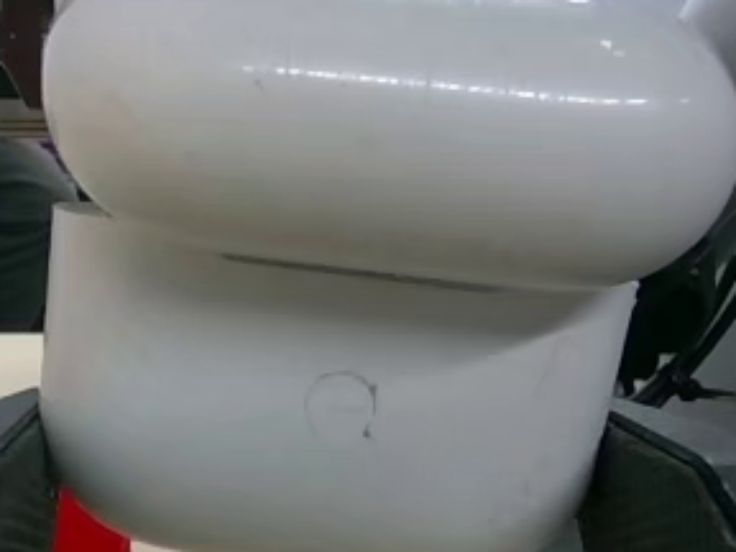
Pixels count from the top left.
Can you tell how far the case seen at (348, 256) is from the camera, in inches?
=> 2.9 in
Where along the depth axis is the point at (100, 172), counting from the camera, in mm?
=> 71 mm
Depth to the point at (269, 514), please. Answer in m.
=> 0.084 m
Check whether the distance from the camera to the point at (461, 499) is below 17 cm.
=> Yep
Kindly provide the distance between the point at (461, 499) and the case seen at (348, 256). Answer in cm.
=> 2.5 cm
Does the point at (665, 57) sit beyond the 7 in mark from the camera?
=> Nope
